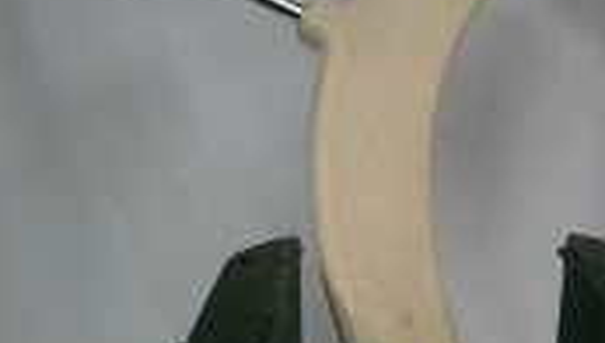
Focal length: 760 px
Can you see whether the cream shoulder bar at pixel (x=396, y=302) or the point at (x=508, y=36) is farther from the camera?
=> point at (x=508, y=36)
